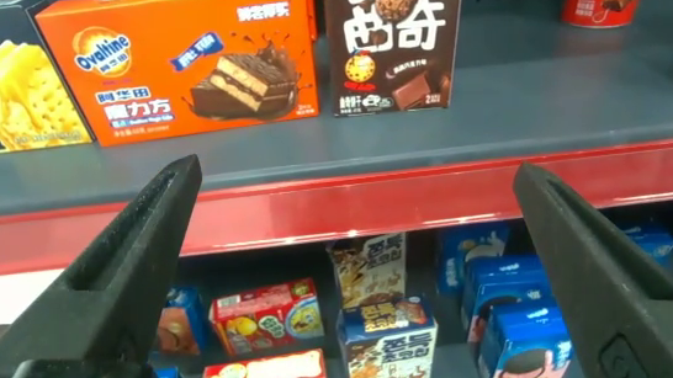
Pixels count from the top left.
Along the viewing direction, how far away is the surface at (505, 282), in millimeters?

533 mm

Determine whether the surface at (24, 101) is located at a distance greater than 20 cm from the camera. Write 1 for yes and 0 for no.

1

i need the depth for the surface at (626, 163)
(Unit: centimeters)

27.0 cm

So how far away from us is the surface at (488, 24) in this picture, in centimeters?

47.4 cm

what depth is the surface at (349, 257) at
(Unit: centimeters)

57.8 cm

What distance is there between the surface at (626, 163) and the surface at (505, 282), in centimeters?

30.0 cm

